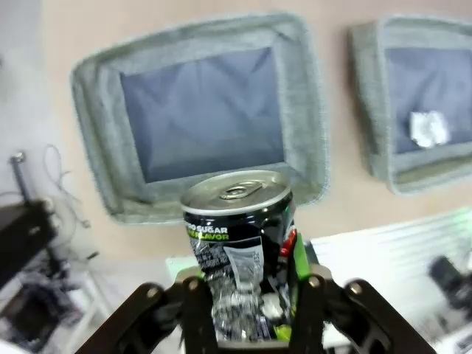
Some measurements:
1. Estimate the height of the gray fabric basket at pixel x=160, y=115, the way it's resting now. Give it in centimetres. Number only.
7.2
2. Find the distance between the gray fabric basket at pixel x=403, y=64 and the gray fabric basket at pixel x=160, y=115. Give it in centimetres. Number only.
35.3
